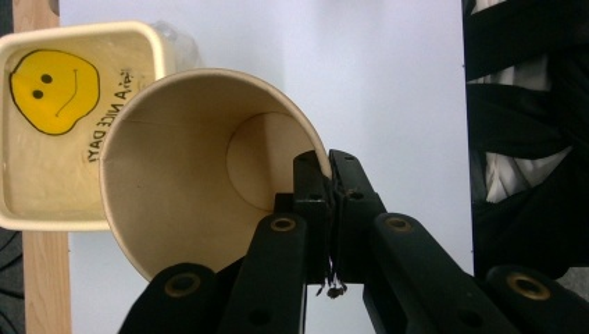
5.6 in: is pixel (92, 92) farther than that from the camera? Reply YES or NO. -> YES.
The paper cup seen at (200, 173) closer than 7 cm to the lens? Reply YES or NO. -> NO.
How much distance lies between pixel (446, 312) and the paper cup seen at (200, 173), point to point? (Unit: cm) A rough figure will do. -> 14 cm.
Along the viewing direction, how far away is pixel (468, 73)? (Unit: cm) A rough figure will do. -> 34 cm.
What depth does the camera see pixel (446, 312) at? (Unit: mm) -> 49 mm.
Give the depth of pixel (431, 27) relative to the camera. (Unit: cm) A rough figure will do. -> 33 cm.
